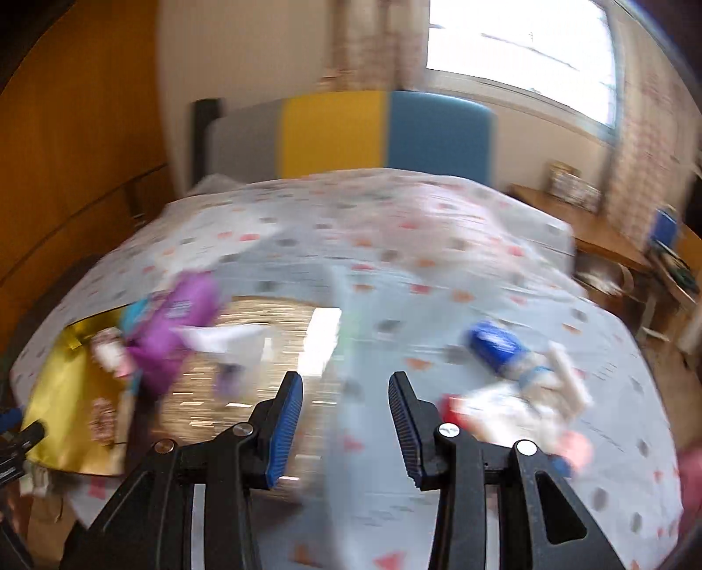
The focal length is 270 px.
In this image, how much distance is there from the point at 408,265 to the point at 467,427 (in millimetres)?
319

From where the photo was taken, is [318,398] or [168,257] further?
[168,257]

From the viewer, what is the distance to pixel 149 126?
0.93 meters

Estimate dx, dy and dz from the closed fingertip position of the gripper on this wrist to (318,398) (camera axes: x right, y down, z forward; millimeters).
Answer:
(-20, 29, 54)

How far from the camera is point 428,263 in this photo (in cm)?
44.8

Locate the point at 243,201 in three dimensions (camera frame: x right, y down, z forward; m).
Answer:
(-0.284, -0.292, 0.679)

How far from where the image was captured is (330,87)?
0.84 metres

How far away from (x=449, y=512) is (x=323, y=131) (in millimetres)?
1002

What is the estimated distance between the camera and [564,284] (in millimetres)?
441

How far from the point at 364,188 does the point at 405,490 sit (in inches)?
29.17

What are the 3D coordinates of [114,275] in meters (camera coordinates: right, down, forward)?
(-0.571, -0.076, 0.485)

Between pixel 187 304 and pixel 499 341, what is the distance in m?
0.35

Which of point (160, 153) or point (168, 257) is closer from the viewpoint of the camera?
point (168, 257)

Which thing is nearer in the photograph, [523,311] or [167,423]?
[167,423]

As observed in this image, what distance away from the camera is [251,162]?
2.952 feet

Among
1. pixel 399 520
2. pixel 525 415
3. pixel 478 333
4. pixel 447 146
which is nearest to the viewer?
pixel 399 520

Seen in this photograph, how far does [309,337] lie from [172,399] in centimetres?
12.3

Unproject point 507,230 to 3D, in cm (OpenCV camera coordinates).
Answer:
(42.0, -19.5, 58.6)

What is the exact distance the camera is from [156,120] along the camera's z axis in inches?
37.96

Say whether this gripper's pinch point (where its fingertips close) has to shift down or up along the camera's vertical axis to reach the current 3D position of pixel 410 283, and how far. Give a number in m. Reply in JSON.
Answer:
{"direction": "up", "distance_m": 0.073}

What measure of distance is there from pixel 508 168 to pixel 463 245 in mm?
890

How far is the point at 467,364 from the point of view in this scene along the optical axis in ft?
1.02

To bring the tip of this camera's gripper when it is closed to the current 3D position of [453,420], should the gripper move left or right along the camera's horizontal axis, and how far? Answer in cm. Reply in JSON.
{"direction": "right", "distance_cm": 10.2}

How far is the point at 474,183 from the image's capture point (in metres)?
0.63

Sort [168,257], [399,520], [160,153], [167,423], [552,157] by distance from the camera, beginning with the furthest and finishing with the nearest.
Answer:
[160,153], [552,157], [168,257], [399,520], [167,423]

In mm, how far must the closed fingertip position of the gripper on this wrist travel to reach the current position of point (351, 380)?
175

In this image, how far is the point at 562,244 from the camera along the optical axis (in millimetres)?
538
